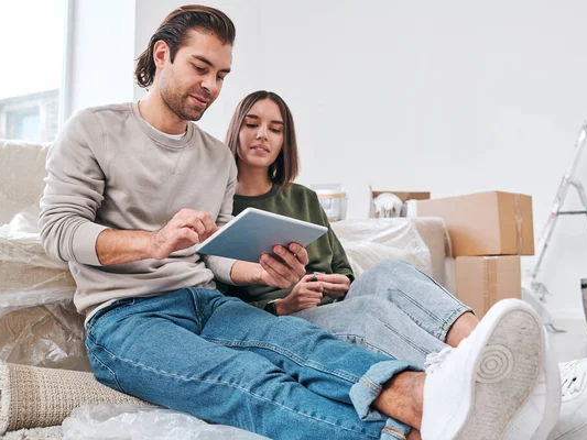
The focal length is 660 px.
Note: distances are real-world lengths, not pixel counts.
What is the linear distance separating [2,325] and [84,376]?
0.70 ft

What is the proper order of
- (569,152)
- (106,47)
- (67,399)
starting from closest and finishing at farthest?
(67,399), (106,47), (569,152)

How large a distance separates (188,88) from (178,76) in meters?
0.03

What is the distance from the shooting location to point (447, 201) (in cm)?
265

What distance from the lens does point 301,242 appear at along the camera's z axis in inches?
45.7

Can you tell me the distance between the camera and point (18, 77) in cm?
291

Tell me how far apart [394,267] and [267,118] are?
0.53 meters

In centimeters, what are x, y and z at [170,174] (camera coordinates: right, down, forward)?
(-24, -9, 126)

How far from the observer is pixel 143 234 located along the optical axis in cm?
109

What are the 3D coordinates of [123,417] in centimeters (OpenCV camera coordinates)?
(-26, 30, 101)

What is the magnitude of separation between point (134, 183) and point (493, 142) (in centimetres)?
298

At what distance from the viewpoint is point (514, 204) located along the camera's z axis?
2.52 meters

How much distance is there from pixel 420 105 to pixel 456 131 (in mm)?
285

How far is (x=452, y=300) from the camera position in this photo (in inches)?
45.0

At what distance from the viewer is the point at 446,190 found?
12.8ft

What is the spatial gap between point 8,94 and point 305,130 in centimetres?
190

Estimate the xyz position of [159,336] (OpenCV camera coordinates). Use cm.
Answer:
(-21, 18, 103)

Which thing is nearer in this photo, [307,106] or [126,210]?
[126,210]

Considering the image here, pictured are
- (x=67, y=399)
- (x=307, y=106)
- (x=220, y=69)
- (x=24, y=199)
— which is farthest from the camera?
(x=307, y=106)

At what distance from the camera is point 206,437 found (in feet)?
3.05

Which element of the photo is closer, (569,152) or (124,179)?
(124,179)

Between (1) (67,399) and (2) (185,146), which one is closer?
(1) (67,399)

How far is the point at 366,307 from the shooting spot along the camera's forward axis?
1.16 metres
